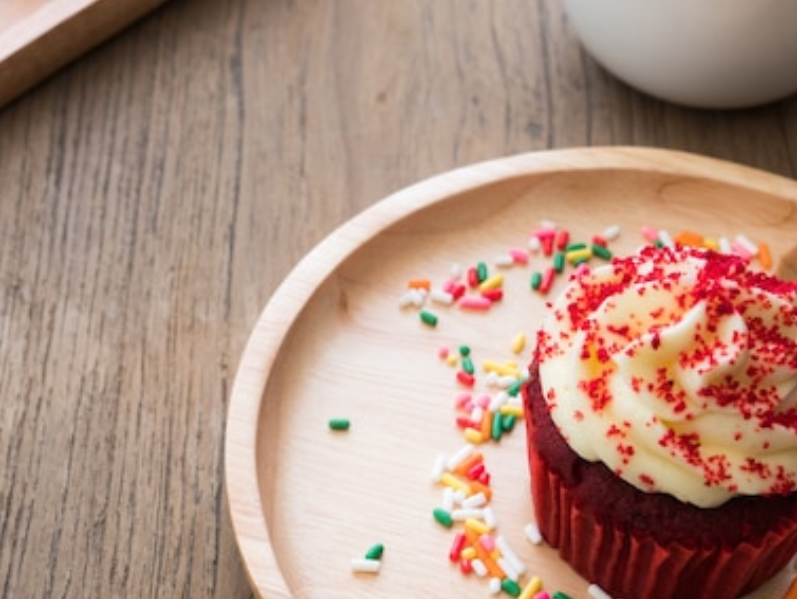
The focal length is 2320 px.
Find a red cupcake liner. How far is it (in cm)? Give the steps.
Position in the image: (658, 557)
Opposite edges: (540, 530), (789, 561)
Size in the image = sqrt((789 - 540)^2 + (561 - 530)^2) = 251 px
Physical size: about 5.3 cm
Distance = focal length * physical size / size in the image = 2320 * 5.3 / 251 = 49.0 cm
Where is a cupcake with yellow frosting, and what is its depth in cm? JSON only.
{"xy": [681, 426], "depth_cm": 48.2}
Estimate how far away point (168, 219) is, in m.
0.589
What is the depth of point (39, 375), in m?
0.550
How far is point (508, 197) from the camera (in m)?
0.580
